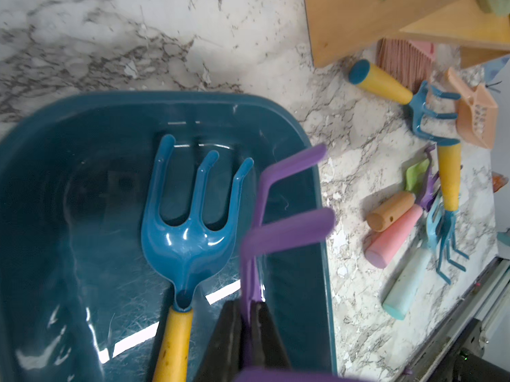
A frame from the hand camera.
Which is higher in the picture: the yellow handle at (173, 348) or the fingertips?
The fingertips
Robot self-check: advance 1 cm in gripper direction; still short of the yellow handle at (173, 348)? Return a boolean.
True
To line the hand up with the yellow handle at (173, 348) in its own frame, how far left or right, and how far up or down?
Left: 4.8 cm, then down: 7.7 cm
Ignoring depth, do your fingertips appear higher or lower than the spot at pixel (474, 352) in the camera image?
Higher
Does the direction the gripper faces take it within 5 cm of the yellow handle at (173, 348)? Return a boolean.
False
